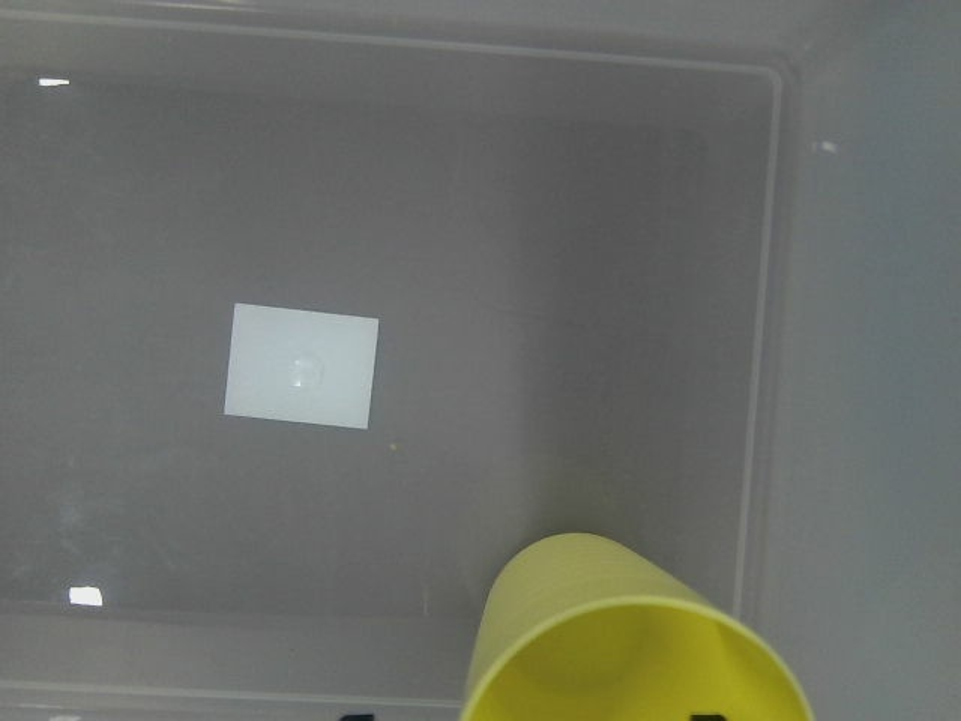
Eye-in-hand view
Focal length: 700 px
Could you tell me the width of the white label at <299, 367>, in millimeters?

Best guess: 45 millimeters.

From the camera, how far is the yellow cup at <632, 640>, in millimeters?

Maybe 219 millimeters.

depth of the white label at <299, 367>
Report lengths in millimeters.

It's about 220 millimeters away.

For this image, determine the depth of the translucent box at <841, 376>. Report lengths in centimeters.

Somewhere near 22.5 centimeters.

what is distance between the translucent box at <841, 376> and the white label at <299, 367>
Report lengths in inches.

It's about 6.8 inches.

